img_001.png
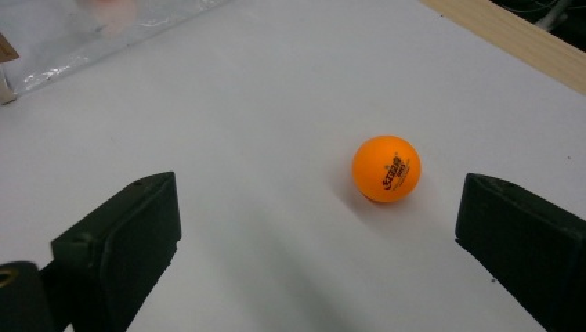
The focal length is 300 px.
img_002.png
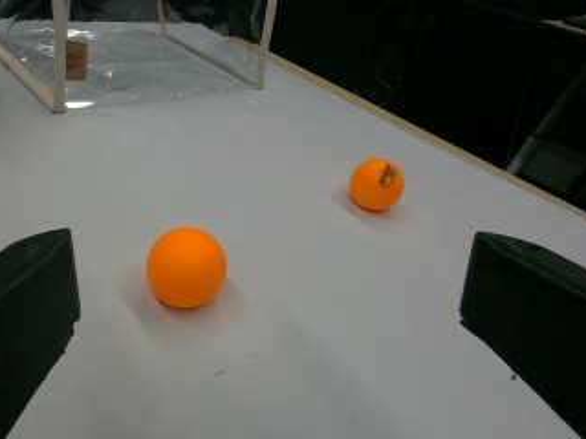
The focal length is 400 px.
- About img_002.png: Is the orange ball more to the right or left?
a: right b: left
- b
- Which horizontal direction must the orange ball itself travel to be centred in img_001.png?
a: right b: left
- b
